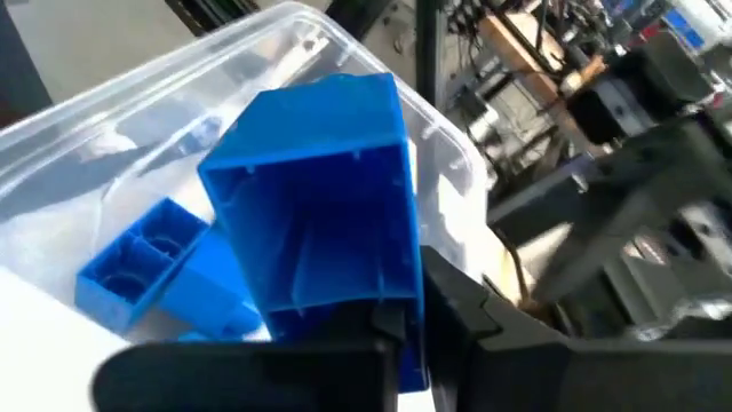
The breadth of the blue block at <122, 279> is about 3.5 centimetres.
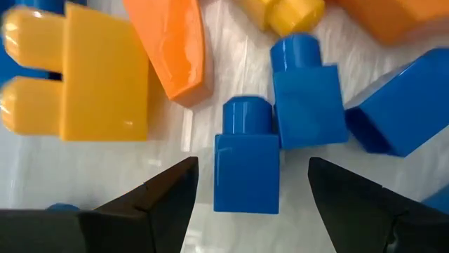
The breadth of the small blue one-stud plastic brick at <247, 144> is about 3.1 centimetres.
